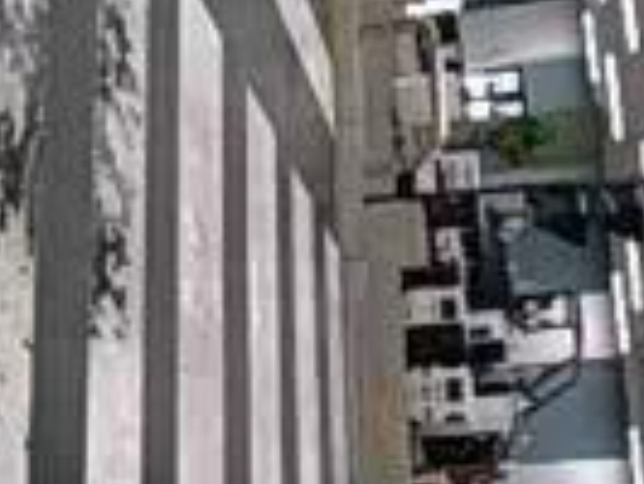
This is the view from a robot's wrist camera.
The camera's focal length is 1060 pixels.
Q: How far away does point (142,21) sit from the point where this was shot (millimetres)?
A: 3479mm
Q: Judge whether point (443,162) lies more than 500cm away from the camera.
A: yes
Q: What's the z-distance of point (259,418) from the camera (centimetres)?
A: 442.2cm
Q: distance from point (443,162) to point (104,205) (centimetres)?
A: 443.8cm
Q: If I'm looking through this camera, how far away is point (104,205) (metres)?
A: 2.951m
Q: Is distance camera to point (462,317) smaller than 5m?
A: no
